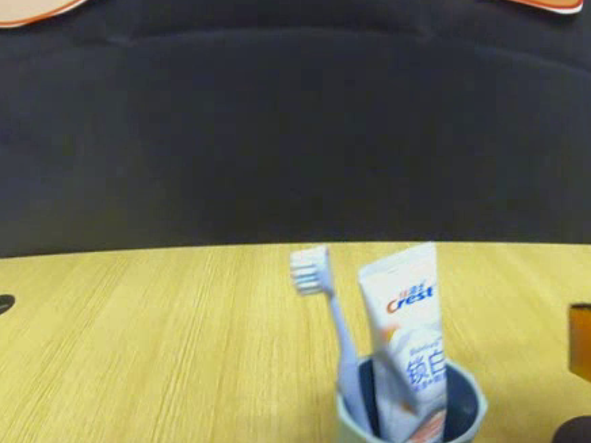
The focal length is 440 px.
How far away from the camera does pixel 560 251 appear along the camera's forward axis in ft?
1.71

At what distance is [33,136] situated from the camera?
0.45m

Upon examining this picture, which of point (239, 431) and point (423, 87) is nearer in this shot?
point (239, 431)

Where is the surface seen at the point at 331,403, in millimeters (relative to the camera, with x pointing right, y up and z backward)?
(24, -148, -286)

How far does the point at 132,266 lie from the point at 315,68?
32.6 cm

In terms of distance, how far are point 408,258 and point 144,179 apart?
1.318 feet

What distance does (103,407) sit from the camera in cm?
28.1

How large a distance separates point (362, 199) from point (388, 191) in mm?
33

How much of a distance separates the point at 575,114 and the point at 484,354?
354 millimetres

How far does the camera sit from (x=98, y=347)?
351 millimetres

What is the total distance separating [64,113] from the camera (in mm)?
442

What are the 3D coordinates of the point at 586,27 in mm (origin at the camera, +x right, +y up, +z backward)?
(322, 286, -382)

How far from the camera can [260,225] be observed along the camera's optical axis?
20.81 inches

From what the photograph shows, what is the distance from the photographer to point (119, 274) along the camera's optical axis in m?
0.48

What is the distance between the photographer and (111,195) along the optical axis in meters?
0.50

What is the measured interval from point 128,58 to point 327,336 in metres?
0.39

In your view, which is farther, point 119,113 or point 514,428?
point 119,113

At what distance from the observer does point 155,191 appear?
501mm

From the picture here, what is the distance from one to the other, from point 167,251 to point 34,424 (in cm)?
30.3

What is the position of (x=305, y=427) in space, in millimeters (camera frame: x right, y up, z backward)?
(5, -158, -265)
